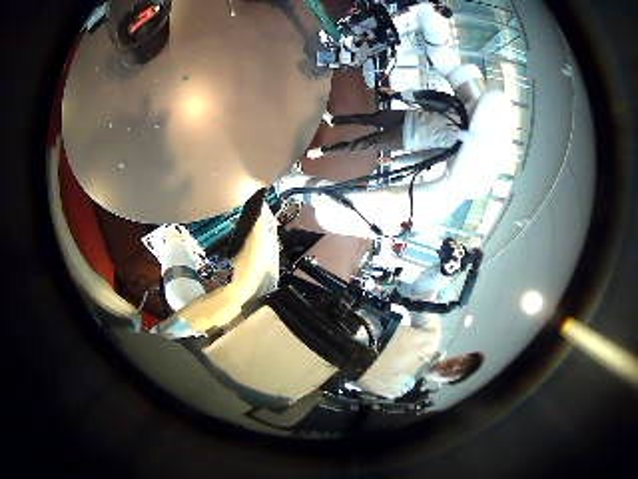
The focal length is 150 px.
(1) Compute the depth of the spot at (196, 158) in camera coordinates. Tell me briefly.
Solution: The depth of the spot at (196, 158) is 0.265 m.
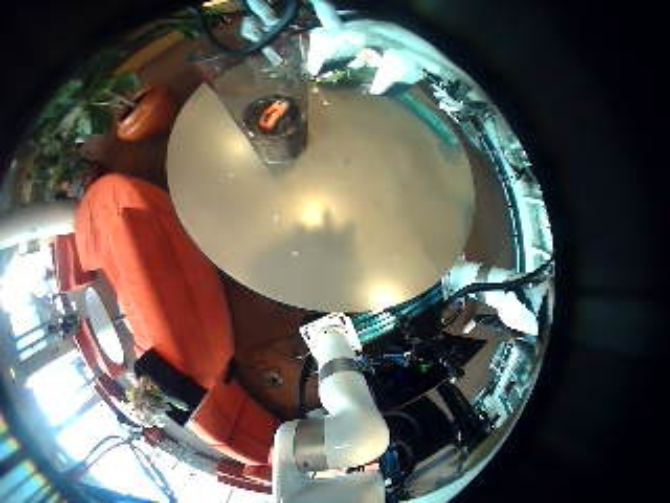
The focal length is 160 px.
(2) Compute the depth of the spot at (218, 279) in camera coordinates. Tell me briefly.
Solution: The depth of the spot at (218, 279) is 1.116 m.
